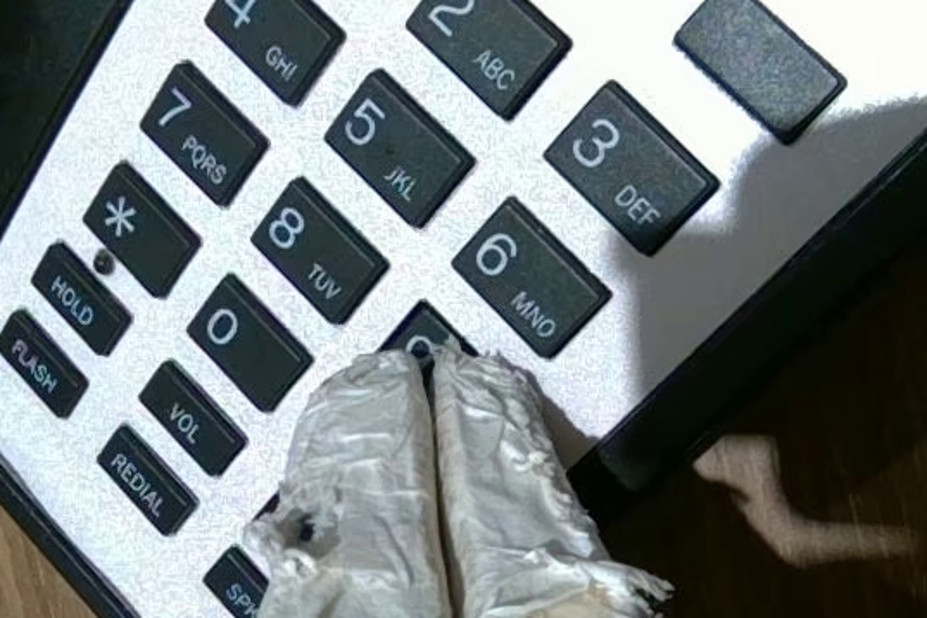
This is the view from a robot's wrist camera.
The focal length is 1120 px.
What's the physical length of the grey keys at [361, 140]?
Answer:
Somewhere around 1.5 centimeters.
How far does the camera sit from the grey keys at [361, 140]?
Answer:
Around 12.0 centimeters.
